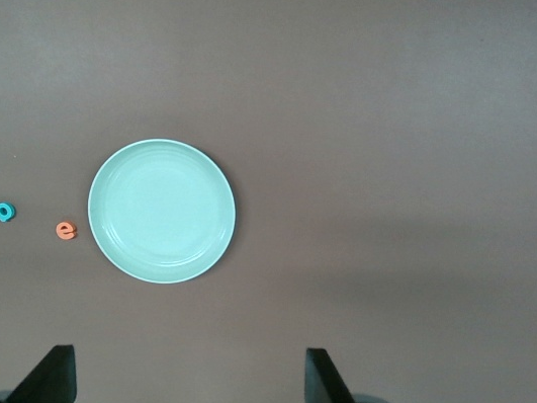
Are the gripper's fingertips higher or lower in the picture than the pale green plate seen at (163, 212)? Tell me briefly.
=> In the picture, the gripper's fingertips appear lower than the pale green plate seen at (163, 212).
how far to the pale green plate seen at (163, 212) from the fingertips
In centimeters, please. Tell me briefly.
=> Distance is 38.9 centimeters.
